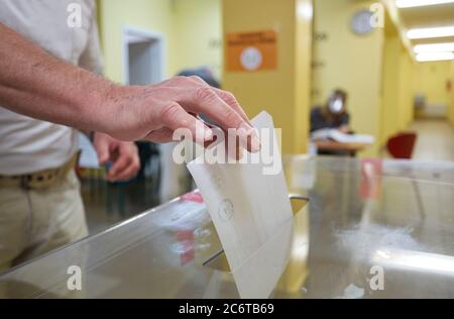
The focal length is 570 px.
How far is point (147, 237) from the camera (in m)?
0.725
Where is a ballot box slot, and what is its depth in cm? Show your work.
Pixel: (221, 256)
Opposite edges: (210, 268), (307, 197)
Size in the image = √((307 − 210)² + (268 − 197)²) = 120 px
Physical size ≈ 14.0 cm
Distance = focal length × physical size / size in the image = 570 × 14.0 / 120 = 66.5 cm
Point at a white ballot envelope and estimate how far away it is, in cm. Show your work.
Pixel: (250, 213)
Opposite edges: (252, 120), (258, 296)
Size in the image = √((258 − 252)² + (296 − 120)²) = 176 px
Physical size ≈ 18.3 cm
Distance = focal length × physical size / size in the image = 570 × 18.3 / 176 = 59.3 cm
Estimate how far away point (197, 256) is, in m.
0.682
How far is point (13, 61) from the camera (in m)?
0.532
